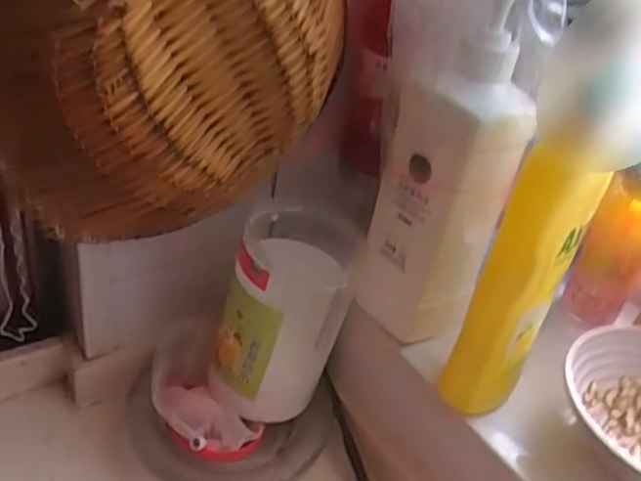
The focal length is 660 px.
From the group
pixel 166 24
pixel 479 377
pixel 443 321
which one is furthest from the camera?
pixel 443 321

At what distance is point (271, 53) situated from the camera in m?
0.47

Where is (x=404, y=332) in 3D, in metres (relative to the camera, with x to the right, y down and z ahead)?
(0.068, 0.075, 0.540)

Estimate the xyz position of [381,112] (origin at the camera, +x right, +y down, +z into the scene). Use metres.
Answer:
(0.050, -0.105, 0.549)

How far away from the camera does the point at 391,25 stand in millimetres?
530

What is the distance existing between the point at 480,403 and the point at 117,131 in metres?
0.32

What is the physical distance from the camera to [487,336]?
0.47 metres

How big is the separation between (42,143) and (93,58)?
3.58 inches

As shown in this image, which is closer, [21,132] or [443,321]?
[21,132]

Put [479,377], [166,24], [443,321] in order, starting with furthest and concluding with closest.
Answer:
1. [443,321]
2. [479,377]
3. [166,24]

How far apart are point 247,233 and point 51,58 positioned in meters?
0.21

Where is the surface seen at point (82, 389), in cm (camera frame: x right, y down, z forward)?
(-21.2, 13.3, 59.2)

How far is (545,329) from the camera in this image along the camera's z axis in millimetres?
641

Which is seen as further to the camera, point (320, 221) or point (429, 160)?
point (320, 221)

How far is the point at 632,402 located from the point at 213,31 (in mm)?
414

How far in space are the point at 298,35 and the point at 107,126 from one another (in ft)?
0.50

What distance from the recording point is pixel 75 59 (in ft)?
1.28

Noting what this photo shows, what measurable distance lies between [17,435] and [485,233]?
0.43 metres

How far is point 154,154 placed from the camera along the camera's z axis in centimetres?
46.7

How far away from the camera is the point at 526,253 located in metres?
0.43

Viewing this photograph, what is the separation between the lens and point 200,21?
1.425 ft

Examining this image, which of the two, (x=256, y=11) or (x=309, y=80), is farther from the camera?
(x=309, y=80)

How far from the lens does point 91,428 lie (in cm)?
57.9
